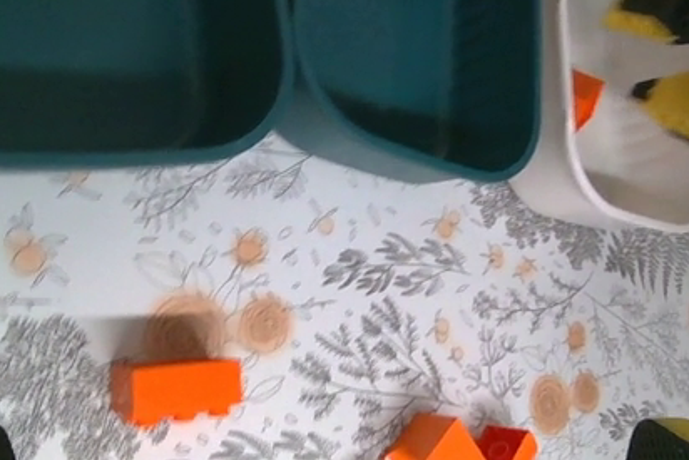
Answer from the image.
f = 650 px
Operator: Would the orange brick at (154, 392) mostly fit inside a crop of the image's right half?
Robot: no
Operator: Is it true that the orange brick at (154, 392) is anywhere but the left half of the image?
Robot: no
